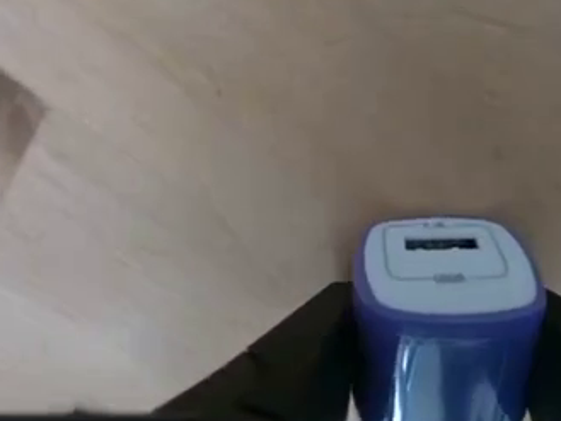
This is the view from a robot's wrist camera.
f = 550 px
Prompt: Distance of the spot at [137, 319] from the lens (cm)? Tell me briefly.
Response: The spot at [137, 319] lies at roughly 13.2 centimetres from the camera.

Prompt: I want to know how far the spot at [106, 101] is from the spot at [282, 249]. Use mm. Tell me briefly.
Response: The spot at [106, 101] and the spot at [282, 249] sit about 41 millimetres from each other.

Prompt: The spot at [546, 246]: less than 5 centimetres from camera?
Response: no

